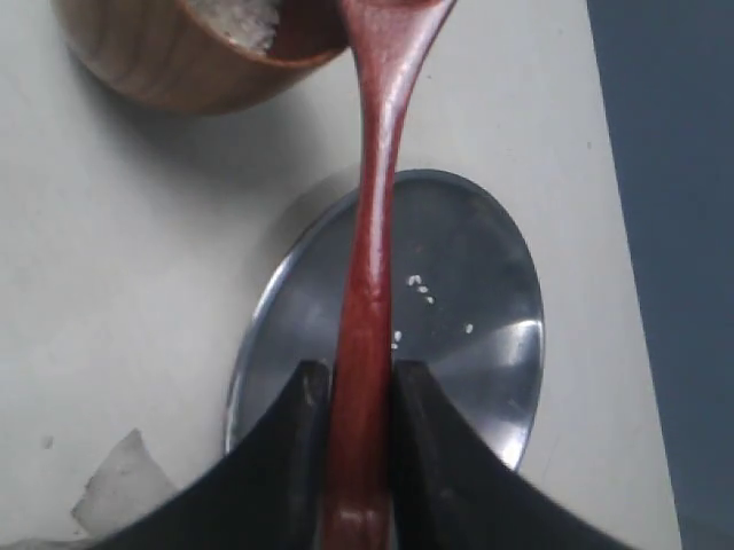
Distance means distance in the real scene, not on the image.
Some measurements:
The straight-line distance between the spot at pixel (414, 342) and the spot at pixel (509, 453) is 9.4 cm.
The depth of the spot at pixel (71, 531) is 18.2 cm.
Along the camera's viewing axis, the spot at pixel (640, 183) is 38.1 cm out.
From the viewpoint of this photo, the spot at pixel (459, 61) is 28.3 cm away.
